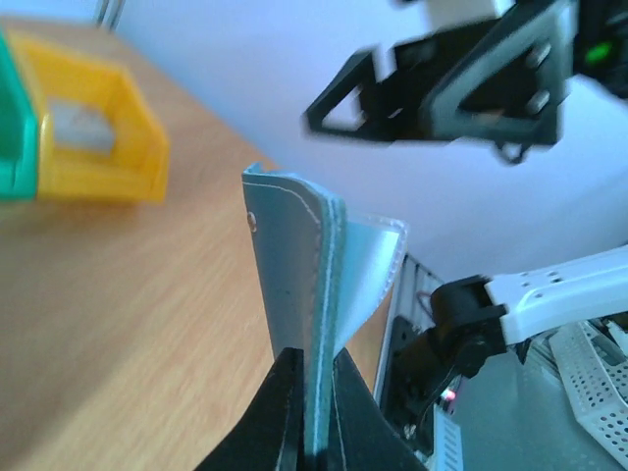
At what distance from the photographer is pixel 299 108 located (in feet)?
2.276

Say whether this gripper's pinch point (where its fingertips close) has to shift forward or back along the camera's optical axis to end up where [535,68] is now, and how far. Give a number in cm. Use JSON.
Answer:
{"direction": "forward", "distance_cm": 8.3}

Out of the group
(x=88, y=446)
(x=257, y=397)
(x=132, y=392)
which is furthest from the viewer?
(x=132, y=392)

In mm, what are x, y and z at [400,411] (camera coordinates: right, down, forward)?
(101, 200, 427)

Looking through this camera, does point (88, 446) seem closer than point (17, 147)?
Yes

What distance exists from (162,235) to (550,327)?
1.381ft

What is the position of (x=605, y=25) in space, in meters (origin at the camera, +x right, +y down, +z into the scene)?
(0.194, -0.136, 0.250)

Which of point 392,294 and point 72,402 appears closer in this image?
point 72,402

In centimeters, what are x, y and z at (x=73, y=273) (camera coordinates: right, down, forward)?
(-20.4, 3.5, 32.7)

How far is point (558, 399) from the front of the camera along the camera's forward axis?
27.30 inches

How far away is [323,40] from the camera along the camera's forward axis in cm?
63.7

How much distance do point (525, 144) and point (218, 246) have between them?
1.159 ft

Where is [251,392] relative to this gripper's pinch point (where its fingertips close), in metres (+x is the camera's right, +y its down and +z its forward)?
(-0.054, 0.110, 0.251)

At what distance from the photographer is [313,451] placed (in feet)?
0.224

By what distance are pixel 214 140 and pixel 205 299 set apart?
33.8 cm

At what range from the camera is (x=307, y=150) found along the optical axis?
2.354 feet

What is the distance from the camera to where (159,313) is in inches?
13.69

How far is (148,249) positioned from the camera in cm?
39.4

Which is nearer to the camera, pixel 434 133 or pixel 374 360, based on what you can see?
pixel 434 133

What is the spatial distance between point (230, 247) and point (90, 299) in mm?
178

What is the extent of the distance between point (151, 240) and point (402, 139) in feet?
0.912

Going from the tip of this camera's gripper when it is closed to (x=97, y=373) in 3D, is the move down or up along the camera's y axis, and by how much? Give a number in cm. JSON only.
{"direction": "down", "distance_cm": 7.0}

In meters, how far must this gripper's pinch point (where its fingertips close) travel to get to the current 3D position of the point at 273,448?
0.042

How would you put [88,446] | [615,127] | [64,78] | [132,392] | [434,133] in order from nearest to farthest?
[434,133] < [88,446] < [132,392] < [64,78] < [615,127]

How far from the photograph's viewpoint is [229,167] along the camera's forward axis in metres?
0.608

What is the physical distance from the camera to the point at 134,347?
1.024 feet

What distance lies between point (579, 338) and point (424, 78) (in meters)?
0.783
